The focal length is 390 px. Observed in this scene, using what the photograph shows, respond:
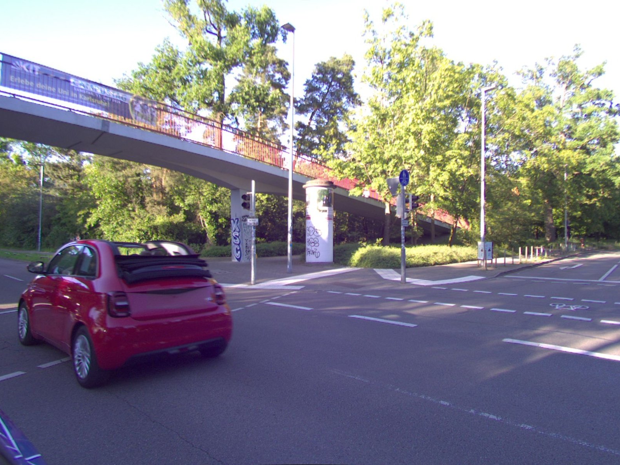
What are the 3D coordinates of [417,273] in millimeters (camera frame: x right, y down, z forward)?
(4490, 1689, 16229)

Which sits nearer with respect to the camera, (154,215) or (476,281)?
(476,281)

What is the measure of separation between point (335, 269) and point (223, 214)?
44.6ft

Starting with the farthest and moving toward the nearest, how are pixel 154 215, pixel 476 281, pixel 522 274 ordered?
pixel 154 215, pixel 522 274, pixel 476 281

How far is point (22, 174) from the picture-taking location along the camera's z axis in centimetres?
4974

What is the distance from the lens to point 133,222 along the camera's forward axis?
2813 centimetres

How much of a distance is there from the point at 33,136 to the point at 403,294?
13885 millimetres

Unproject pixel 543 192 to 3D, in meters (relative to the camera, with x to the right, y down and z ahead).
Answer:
(22.69, -3.82, 37.56)

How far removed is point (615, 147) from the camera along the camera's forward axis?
1526 inches

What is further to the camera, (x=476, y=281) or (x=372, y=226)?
(x=372, y=226)

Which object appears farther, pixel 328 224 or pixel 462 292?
pixel 328 224

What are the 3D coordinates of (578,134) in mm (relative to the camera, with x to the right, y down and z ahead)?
(28794, -10223, 41563)

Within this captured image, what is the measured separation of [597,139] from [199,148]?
44.4 meters

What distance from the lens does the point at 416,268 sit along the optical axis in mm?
18101

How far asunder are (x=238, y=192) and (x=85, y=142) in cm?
782

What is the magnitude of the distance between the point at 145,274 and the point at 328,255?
49.1 ft

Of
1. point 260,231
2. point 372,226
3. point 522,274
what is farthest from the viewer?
point 372,226

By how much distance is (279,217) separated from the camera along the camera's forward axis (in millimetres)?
32723

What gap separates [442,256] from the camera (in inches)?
832

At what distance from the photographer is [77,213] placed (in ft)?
110

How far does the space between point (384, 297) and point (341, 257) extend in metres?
9.42

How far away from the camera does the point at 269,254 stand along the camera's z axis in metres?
25.7

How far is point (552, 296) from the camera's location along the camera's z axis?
10.6 metres
